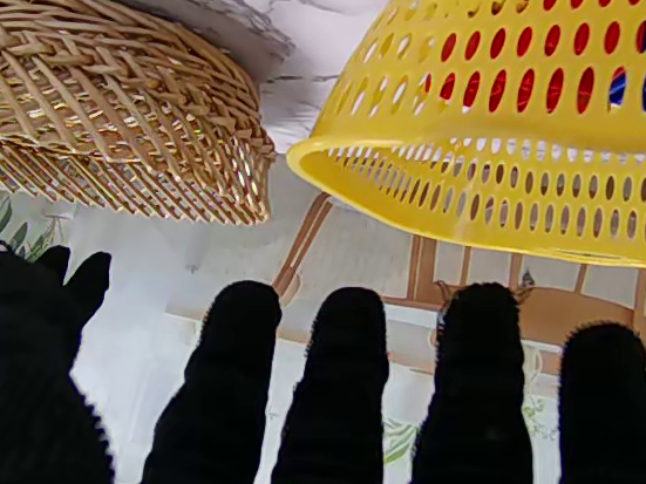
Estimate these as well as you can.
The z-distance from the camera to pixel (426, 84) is 18 centimeters.
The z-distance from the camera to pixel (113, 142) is 26 centimeters.
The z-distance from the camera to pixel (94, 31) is 26 centimeters.
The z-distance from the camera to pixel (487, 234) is 31 centimeters.
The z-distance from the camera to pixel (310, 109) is 38 centimeters.
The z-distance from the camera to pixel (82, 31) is 26 centimeters.
